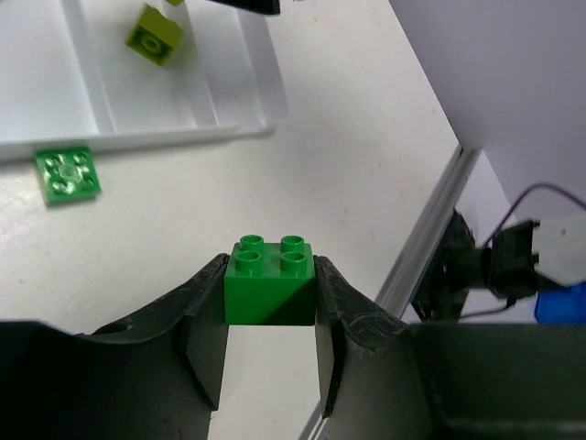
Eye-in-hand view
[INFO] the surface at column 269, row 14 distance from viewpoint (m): 0.22
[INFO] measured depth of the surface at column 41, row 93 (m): 0.24
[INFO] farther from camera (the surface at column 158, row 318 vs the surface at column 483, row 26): surface at column 483, row 26
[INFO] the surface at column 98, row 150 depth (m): 0.26
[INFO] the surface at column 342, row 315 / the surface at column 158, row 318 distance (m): 0.04
